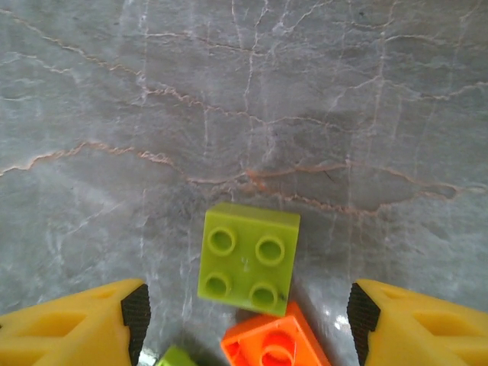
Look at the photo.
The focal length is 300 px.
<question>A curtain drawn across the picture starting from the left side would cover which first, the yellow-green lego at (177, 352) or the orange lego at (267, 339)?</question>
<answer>the yellow-green lego</answer>
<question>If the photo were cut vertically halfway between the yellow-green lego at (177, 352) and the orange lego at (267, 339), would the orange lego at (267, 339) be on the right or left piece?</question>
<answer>right</answer>
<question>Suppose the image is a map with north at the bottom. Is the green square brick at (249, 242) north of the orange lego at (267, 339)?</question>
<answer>no</answer>
